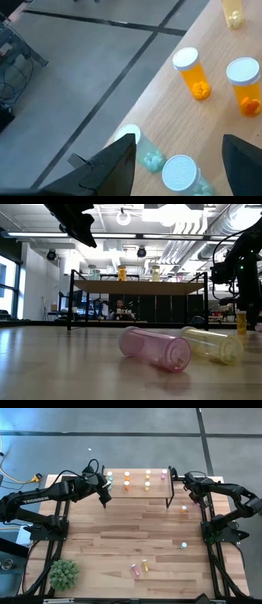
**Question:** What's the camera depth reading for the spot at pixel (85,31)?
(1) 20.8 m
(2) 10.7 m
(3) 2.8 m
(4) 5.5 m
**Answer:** 3

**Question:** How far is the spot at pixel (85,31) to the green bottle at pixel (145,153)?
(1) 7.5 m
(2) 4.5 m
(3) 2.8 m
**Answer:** 3

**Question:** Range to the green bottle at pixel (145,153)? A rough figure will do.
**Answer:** 0.2 m

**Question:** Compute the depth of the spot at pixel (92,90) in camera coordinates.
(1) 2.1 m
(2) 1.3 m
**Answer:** 1

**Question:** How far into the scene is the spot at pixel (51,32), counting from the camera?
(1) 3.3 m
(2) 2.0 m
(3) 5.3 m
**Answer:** 1

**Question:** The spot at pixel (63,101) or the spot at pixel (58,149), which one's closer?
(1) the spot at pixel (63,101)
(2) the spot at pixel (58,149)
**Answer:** 2

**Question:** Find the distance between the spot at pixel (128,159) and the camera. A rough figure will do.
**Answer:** 0.1 m

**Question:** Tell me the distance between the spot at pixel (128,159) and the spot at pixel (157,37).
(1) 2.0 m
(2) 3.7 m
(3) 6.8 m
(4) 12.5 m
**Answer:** 1

